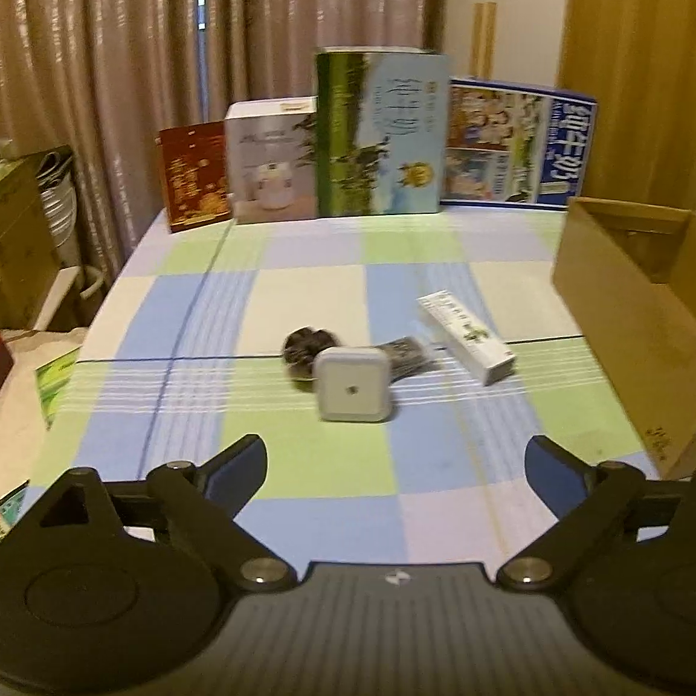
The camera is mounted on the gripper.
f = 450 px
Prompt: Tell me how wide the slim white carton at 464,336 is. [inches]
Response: 1.9 inches

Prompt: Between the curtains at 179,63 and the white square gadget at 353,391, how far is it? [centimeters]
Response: 142.5 centimeters

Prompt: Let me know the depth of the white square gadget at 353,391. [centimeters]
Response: 38.3 centimeters

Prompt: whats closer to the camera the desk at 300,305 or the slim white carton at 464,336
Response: the slim white carton

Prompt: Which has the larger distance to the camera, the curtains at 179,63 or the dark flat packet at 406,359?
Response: the curtains

